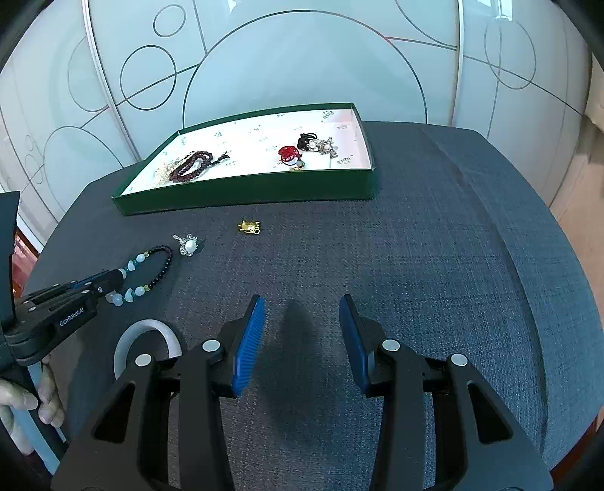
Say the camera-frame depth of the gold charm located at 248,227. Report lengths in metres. 0.203 m
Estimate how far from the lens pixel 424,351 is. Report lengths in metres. 0.119 m
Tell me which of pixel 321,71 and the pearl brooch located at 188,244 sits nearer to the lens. the pearl brooch located at 188,244
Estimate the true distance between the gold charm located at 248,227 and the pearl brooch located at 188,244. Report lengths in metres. 0.057 m
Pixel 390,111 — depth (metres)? 0.367 m
